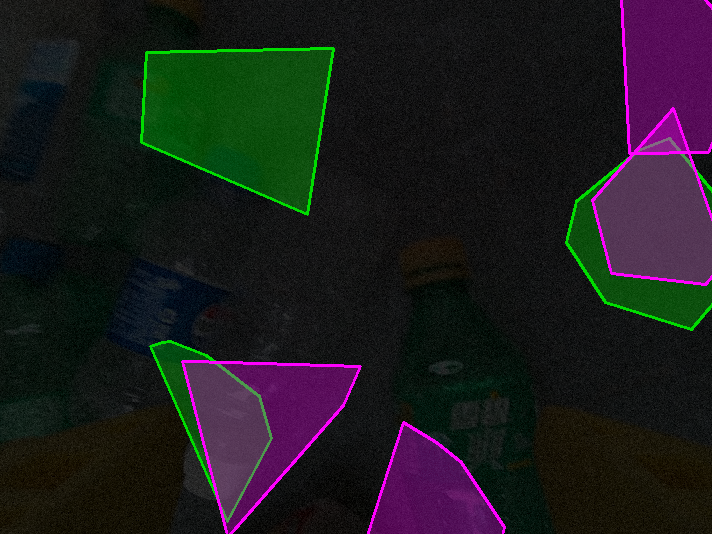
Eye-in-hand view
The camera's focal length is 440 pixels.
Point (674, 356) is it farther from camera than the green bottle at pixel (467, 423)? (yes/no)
yes
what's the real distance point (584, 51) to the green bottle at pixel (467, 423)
about 19.4 cm
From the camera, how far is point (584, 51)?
about 22.1 cm
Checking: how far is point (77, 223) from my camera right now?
about 22.9 cm
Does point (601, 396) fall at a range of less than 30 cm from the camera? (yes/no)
yes
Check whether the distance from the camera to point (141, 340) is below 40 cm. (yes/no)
yes
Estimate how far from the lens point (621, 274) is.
about 20.1 cm
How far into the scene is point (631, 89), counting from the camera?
about 21.2 cm
